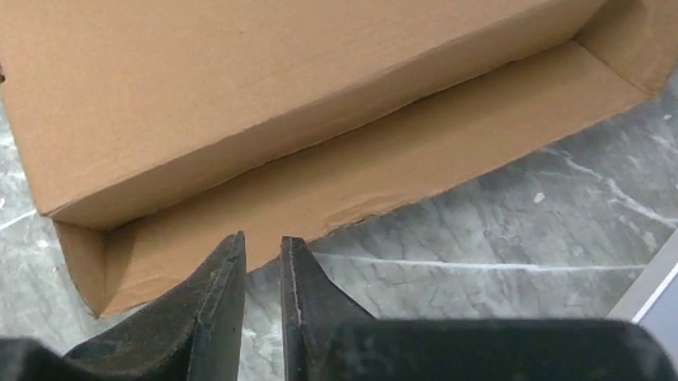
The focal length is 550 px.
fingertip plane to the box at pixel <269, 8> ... 0.12 metres.
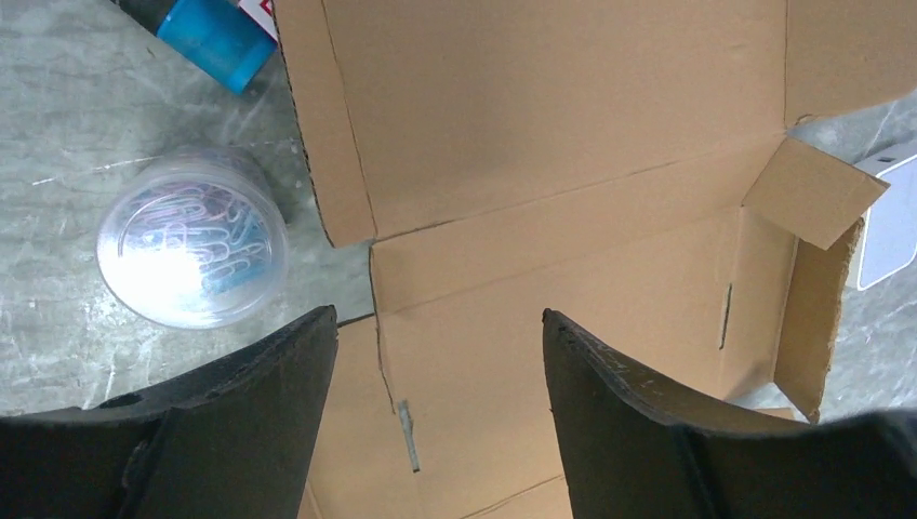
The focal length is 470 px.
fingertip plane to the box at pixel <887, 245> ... 0.16 metres.
